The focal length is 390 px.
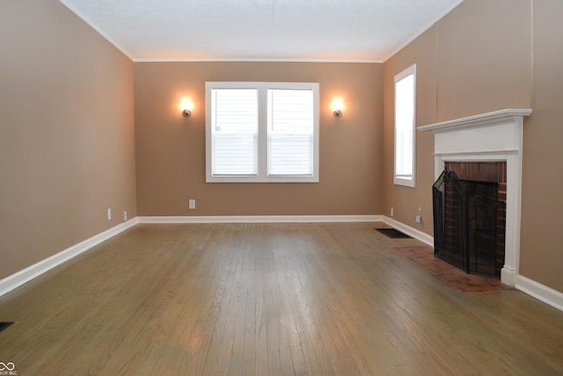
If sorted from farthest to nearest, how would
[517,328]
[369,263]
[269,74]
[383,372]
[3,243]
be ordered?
[269,74] → [369,263] → [3,243] → [517,328] → [383,372]

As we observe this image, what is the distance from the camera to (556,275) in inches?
111

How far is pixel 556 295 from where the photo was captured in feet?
9.25

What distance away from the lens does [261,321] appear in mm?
2596

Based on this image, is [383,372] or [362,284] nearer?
[383,372]

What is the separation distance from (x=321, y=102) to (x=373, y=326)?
4.74 metres

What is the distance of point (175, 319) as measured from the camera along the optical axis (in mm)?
2625

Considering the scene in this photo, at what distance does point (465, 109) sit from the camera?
4.08m

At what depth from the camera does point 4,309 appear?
9.16 ft

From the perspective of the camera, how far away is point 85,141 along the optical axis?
469cm

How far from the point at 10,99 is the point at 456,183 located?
409cm

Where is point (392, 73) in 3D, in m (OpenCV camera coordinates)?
(1.76, -1.82, 6.22)

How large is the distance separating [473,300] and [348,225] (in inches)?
135

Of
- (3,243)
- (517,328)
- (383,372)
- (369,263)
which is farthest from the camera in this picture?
(369,263)

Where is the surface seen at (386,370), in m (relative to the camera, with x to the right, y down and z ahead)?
(0.53, 0.91, 1.99)

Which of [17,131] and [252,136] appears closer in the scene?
[17,131]

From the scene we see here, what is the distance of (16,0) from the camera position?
3.32 metres

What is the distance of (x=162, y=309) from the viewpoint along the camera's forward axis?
9.20 feet

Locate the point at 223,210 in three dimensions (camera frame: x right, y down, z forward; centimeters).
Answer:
(-98, 38, 667)

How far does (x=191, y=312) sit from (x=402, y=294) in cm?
163

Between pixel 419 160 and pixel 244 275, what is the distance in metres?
2.89

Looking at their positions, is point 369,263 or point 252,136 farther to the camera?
point 252,136

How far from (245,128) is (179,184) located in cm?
146
